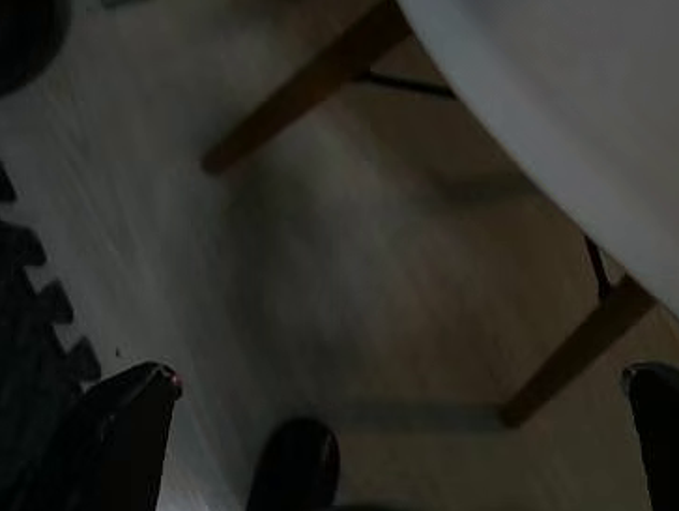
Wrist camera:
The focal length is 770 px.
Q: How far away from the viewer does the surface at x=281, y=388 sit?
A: Approx. 63.9 centimetres.
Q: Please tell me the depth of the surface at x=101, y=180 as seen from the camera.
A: Approx. 64.6 centimetres.
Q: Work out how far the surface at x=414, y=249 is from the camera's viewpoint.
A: Approx. 67.7 centimetres.
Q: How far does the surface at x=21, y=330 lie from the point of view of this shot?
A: Approx. 61.9 centimetres.
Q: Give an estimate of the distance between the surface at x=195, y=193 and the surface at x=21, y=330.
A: Approx. 18.2 centimetres.
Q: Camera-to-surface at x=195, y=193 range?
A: Approx. 65.4 centimetres.
